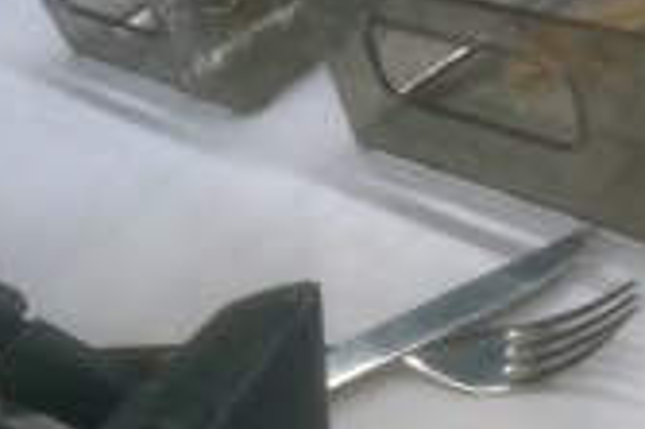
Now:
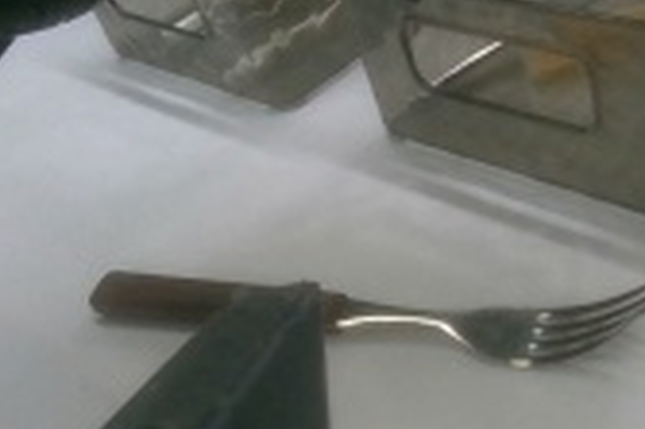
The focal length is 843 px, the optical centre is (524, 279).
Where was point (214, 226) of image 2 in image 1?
[165, 246]
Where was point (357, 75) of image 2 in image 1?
[323, 78]
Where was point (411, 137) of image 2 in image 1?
[381, 147]
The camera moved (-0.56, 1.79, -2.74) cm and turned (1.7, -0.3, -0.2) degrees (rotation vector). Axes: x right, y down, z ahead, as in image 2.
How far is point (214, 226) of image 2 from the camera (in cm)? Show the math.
Match in image 1: (165, 246)
Lens distortion: small
Corrected for the turn = (165, 246) rotated by (-1.7, 0.3, 0.2) degrees = (171, 270)
Shift in y = 270 − 226 = 44 px
Pixels from centre = 270 − 279 = -9 px
Depth = (focal length × move down − pixels from centre × move ahead) ÷ shift = (843 × 1.79 − (-9) × (-2.74)) ÷ 44 = (1508.97 − 24.66) ÷ 44 = 1484.31 ÷ 44 = 33.7 cm
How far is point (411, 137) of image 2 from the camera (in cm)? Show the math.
Match in image 1: (381, 147)
Lens distortion: small
Corrected for the turn = (381, 147) rotated by (-1.7, 0.3, 0.2) degrees = (387, 172)
Shift in y = 172 − 137 = 35 px
Pixels from centre = 172 − 279 = -107 px
Depth = (focal length × move down − pixels from centre × move ahead) ÷ shift = (843 × 1.79 − (-107) × (-2.74)) ÷ 35 = (1508.97 − 293.18) ÷ 35 = 1215.79 ÷ 35 = 34.7 cm
